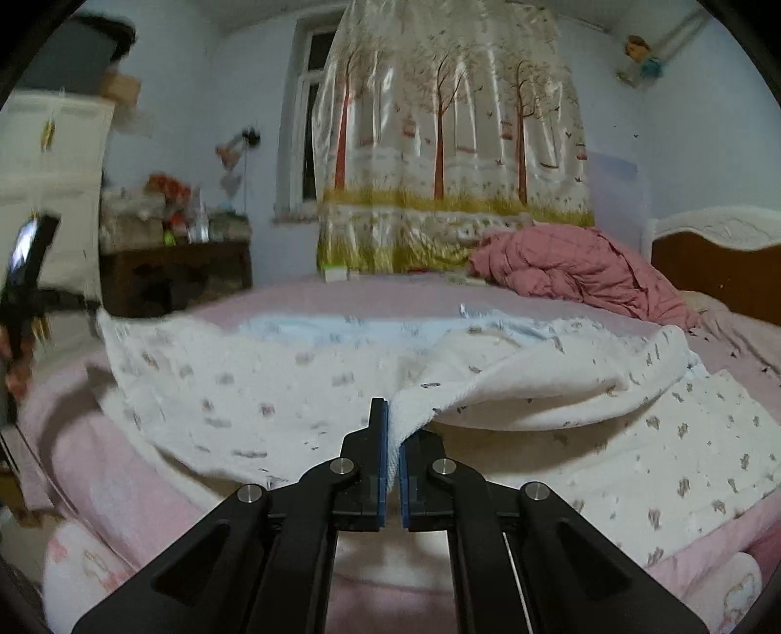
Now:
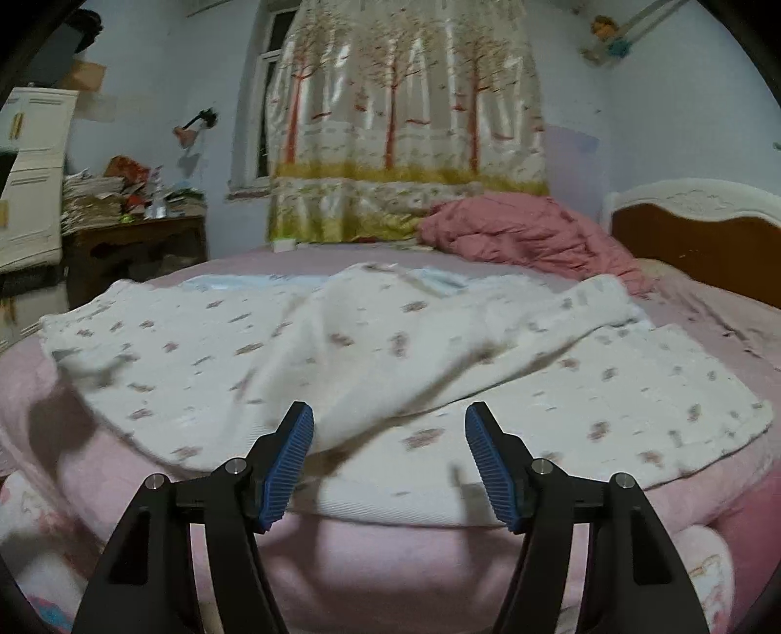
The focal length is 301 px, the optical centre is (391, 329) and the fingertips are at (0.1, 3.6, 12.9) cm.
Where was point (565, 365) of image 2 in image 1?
[651, 424]
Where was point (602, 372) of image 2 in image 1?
[678, 429]
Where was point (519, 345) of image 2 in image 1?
[615, 406]
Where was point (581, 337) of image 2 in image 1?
[660, 394]
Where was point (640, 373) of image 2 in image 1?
[704, 427]
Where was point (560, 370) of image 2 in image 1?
[647, 429]
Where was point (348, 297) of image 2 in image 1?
[457, 362]
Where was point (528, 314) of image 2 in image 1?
[618, 374]
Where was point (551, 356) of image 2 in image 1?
[637, 413]
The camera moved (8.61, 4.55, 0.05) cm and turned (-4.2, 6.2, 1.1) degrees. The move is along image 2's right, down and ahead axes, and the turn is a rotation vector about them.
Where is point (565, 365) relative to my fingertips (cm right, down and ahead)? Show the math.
Match in image 1: (651, 424)
Lens distortion: too large to triangulate
Estimated depth: about 24.9 cm
Right of the camera: about 16.5 cm
Down from the camera: about 3.4 cm
Offset = (right, down, depth) - fingertips = (16.5, 3.4, 24.9) - (0.1, 3.6, 12.9) = (16.4, -0.2, 12.0) cm
Is that point where the fingertips would close? no
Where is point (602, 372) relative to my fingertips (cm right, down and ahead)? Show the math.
Match in image 1: (678, 429)
Lens distortion: too large to triangulate
Estimated depth: about 23.0 cm
Right of the camera: about 19.9 cm
Down from the camera: about 4.0 cm
Offset = (right, down, depth) - fingertips = (19.9, 4.0, 23.0) - (0.1, 3.6, 12.9) = (19.8, 0.4, 10.1) cm
Is that point where the fingertips would close? no
